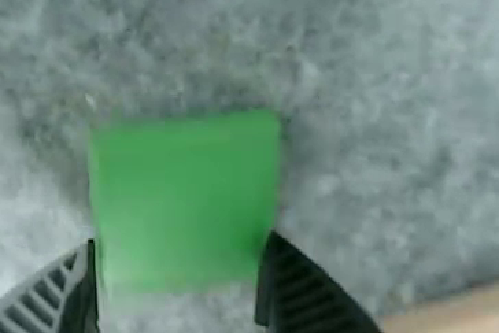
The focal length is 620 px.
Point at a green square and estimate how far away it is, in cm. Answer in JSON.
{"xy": [184, 189], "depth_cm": 11.6}
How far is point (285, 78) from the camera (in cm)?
11.4
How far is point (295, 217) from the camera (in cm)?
12.7
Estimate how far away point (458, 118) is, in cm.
11.7
